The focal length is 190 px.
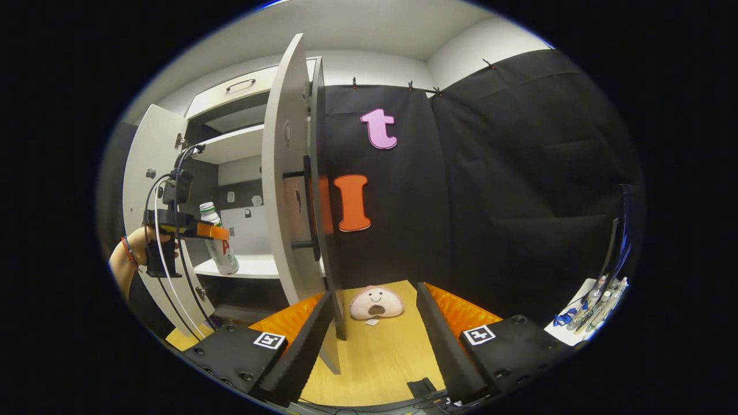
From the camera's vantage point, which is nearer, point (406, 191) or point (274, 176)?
point (274, 176)

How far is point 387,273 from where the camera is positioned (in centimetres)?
102.2

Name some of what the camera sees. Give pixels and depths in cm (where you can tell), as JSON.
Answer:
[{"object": "pink plush toy", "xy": [376, 302], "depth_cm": 64.4}, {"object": "wooden table", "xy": [380, 358]}]

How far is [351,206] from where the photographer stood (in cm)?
97.3

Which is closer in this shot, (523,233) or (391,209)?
(523,233)

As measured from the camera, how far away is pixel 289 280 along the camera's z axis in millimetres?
190

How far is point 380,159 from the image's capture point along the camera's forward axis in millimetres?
976

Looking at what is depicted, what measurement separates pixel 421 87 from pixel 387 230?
3.857ft

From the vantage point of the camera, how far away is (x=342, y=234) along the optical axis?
0.97 metres

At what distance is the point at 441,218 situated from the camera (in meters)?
1.04

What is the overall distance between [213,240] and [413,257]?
1.00 meters

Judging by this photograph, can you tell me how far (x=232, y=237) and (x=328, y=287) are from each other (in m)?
0.59

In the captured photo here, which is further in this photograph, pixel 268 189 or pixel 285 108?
pixel 285 108

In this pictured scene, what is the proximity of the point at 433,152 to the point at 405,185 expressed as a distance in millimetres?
304

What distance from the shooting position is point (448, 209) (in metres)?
1.04

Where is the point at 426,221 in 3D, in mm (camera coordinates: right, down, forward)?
(333, 63, 1033)

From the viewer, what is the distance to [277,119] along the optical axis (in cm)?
17.6

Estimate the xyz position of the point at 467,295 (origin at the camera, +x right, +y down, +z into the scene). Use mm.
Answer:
(621, 601, 941)
